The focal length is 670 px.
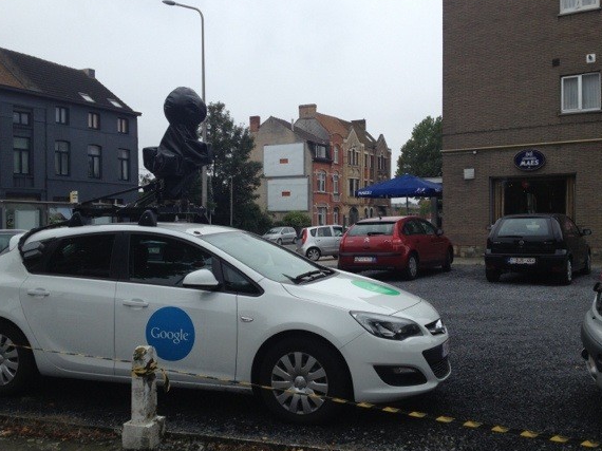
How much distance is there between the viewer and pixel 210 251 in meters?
5.57

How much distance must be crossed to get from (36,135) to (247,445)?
3931 cm

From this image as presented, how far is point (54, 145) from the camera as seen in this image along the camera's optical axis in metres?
41.3

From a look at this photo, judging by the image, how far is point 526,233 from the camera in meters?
14.0

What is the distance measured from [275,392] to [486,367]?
2672 mm

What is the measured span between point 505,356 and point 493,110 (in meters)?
15.8

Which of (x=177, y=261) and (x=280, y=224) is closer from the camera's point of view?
(x=177, y=261)

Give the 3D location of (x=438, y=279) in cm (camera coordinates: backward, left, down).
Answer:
(-1571, -321, 125)

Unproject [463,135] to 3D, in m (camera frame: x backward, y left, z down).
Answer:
(-22.18, -5.33, -2.95)

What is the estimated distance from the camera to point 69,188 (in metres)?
42.4

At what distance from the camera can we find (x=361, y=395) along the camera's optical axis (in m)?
4.97

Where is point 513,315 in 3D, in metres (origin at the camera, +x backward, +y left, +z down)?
(-10.13, -3.19, 1.35)

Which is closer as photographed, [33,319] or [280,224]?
[33,319]

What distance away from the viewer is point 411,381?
5.06 meters

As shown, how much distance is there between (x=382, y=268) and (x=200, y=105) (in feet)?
25.8

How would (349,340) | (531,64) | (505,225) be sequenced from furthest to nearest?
1. (531,64)
2. (505,225)
3. (349,340)

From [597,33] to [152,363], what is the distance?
1938 centimetres

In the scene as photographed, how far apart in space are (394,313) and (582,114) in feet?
56.9

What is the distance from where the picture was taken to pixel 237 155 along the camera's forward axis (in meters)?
60.3

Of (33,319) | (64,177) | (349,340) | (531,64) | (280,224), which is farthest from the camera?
(280,224)

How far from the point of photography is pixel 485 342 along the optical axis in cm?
803

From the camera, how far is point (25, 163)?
39.6 metres

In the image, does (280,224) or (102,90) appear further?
(280,224)
